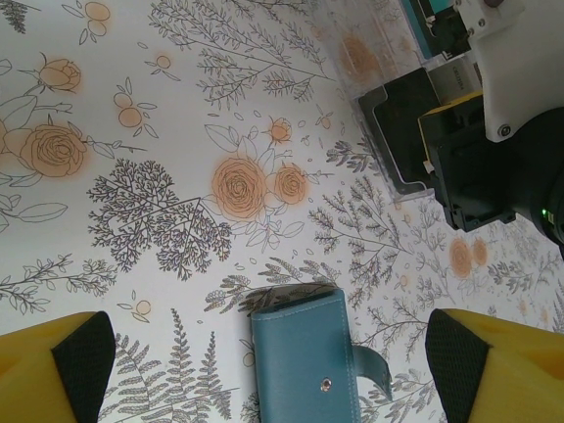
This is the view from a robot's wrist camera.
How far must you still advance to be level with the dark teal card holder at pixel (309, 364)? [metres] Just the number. 0.093
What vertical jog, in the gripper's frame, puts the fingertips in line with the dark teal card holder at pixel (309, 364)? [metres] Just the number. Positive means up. -0.127
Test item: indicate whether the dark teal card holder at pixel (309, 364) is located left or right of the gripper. right
